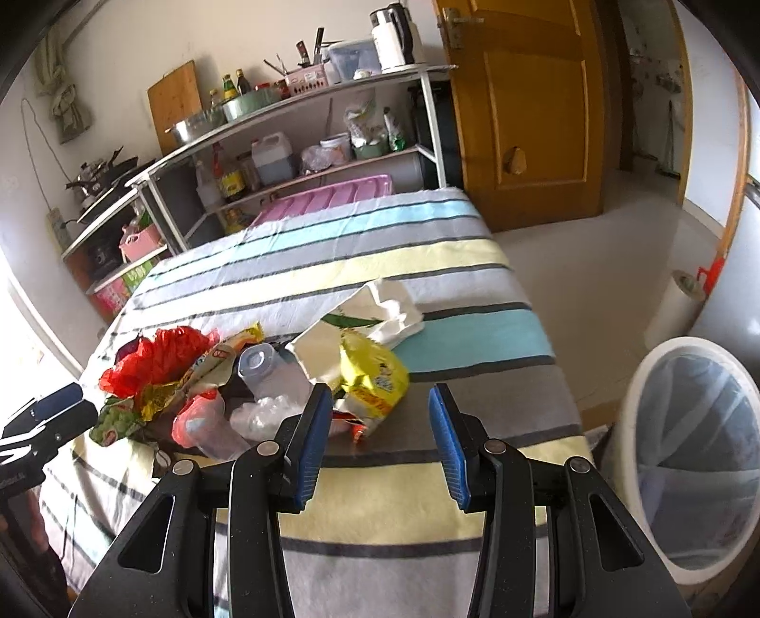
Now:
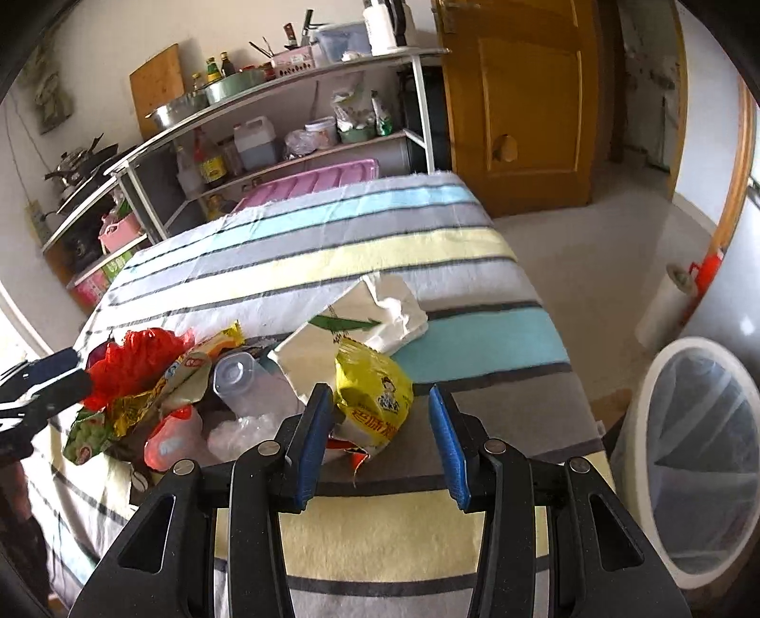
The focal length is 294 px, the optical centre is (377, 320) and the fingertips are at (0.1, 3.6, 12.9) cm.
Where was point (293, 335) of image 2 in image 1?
[307, 330]
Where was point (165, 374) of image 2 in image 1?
[192, 366]
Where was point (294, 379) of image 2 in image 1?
[307, 366]
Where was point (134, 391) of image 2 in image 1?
[162, 381]
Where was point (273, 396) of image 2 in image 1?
[289, 380]
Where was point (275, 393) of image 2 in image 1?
[290, 378]
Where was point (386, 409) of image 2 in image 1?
[382, 388]
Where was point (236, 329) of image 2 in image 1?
[258, 328]
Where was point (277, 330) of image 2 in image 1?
[294, 330]
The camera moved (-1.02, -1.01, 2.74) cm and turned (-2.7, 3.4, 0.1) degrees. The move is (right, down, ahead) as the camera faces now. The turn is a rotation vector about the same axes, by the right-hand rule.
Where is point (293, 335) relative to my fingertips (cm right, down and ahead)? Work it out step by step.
Same point in image 1: (307, 330)
Lens distortion: small
With the camera's turn undone = (307, 330) rotated by (2.7, -3.4, -0.1) degrees = (288, 316)
Parallax in y = 316 − 335 = -19 px
Pixels from centre = 316 − 320 = -4 px
Depth = (focal length × move down − pixels from centre × move ahead) / parallax = (294 × (-1.01) − (-4) × 2.74) / (-19) = (-296.94 − (-10.96)) / (-19) = -285.98 / (-19) = 15.1 cm
Right of the camera ≈ -4.5 cm
Down from the camera ≈ 0.8 cm
Offset = (right, down, depth) − fingertips = (-4.5, 0.8, 15.1) − (0.1, 3.6, 12.9) = (-4.6, -2.8, 2.2) cm
Between the fingers? no
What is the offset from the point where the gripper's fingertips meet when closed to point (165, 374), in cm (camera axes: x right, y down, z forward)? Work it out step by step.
Same point in image 1: (192, 366)
Lens distortion: too large to triangulate
Depth by eye ≈ 16.7 cm
Right of the camera ≈ -15.3 cm
Down from the camera ≈ 3.9 cm
Offset = (right, down, depth) − fingertips = (-15.3, 3.9, 16.7) − (0.1, 3.6, 12.9) = (-15.4, 0.3, 3.8) cm
Between the fingers? no
